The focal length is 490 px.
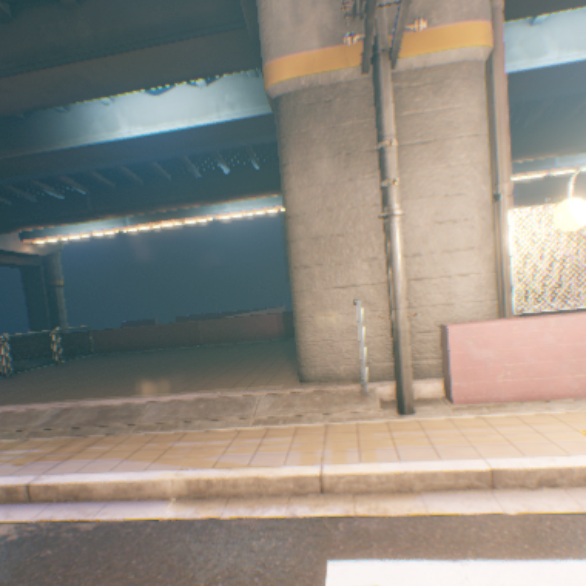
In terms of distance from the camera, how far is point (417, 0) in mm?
7634

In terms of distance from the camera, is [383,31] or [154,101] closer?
[383,31]

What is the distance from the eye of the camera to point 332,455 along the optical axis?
4.61m

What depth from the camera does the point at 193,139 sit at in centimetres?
1902

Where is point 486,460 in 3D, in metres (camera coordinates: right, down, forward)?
(1.63, 1.44, 4.20)

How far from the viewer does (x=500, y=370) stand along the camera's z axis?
239 inches

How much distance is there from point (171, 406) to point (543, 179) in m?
49.6

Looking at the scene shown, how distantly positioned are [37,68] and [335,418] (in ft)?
39.4

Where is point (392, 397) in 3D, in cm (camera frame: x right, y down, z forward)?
(132, 143, 664)

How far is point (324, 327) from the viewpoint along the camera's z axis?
306 inches

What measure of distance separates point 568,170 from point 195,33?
94.2 ft

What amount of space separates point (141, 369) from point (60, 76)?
25.9ft

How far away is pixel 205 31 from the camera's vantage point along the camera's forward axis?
12.2m

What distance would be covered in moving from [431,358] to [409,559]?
15.7 feet

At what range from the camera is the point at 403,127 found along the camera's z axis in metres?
7.69

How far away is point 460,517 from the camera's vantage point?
3615mm

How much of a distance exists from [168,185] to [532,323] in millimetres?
26312

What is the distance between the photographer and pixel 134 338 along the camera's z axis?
1763 cm

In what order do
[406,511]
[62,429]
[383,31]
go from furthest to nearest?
[62,429] → [383,31] → [406,511]

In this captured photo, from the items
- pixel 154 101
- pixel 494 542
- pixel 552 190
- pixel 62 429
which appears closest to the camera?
pixel 494 542

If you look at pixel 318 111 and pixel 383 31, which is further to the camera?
pixel 318 111

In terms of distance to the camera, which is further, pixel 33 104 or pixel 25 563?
pixel 33 104

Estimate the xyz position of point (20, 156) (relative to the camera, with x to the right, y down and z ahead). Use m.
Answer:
(-10.26, -5.04, 18.43)
